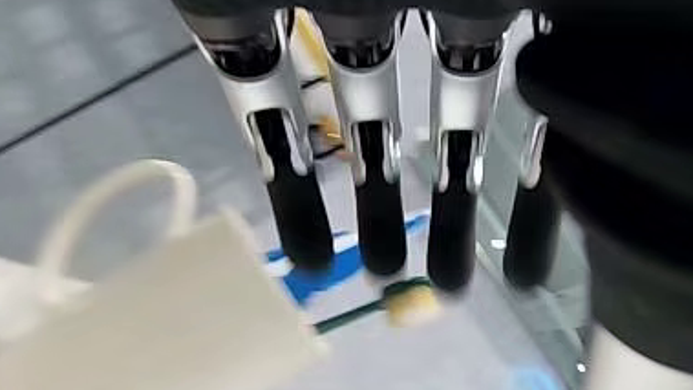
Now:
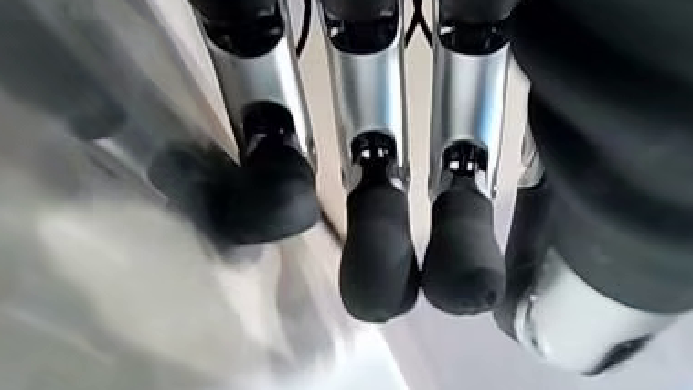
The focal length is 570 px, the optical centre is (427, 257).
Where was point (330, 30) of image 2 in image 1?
on the gripper
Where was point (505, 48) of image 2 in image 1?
on the gripper
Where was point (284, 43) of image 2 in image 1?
on the gripper
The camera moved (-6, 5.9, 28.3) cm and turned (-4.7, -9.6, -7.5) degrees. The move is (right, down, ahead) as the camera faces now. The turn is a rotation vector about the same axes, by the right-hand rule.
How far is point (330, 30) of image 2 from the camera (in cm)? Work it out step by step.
Match in image 1: it moves with the camera, so can't triangulate
Depth ≈ 13.1 cm
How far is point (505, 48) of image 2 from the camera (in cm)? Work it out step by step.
Match in image 1: it moves with the camera, so can't triangulate
Depth ≈ 11.7 cm
